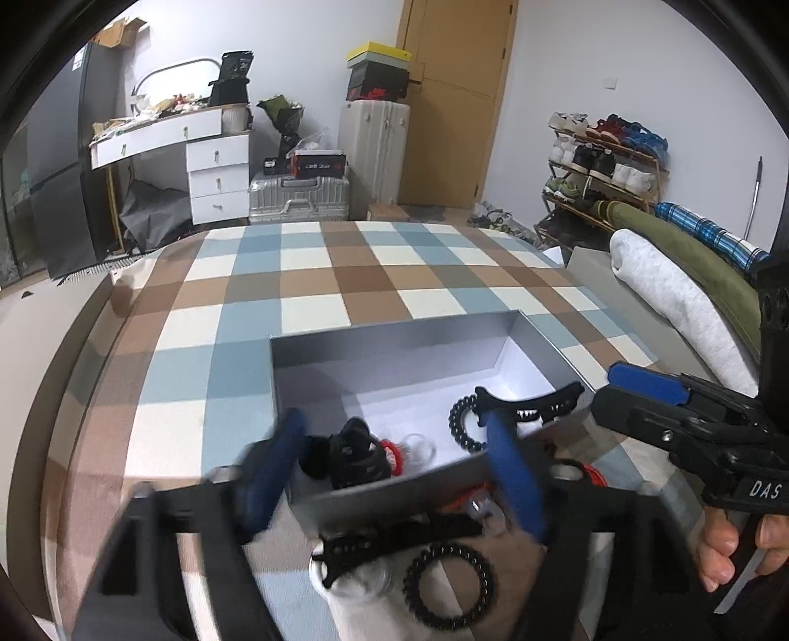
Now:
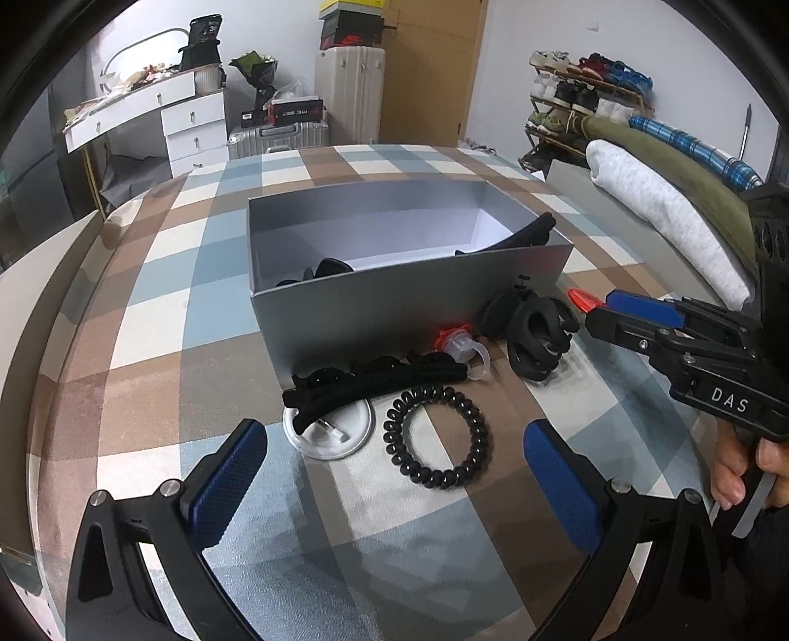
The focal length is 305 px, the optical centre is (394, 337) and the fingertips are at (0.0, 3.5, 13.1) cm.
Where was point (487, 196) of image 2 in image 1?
[515, 326]
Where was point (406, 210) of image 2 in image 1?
[431, 346]
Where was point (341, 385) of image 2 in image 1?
[367, 551]
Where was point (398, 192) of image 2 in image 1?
[423, 329]
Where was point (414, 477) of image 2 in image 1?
[427, 623]
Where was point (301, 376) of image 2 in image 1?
[327, 537]
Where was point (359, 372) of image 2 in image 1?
[382, 534]
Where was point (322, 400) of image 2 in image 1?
[348, 563]
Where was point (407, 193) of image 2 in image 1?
[433, 330]
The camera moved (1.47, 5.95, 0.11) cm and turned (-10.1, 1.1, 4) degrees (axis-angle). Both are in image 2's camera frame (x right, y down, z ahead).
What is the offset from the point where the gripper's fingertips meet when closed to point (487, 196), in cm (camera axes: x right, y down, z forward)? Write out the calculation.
Match in image 1: (515, 326)
Lens distortion: too large to triangulate
Estimated depth ≈ 21.7 cm
Right of the camera ≈ 7.5 cm
Down from the camera ≈ -11.3 cm
From the fingertips = (right, down, depth) - fingertips = (7.5, -11.3, 21.7) - (0.0, 3.5, 13.1) = (7.5, -14.8, 8.6) cm
Between the fingers? no
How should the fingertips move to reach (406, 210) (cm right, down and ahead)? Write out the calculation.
Match in image 1: (431, 346)
Lens distortion: too large to triangulate
Estimated depth ≈ 20.8 cm
Right of the camera ≈ 0.9 cm
Down from the camera ≈ -9.3 cm
From the fingertips = (right, down, depth) - fingertips = (0.9, -9.3, 20.8) - (0.0, 3.5, 13.1) = (0.9, -12.8, 7.7) cm
Between the fingers? no
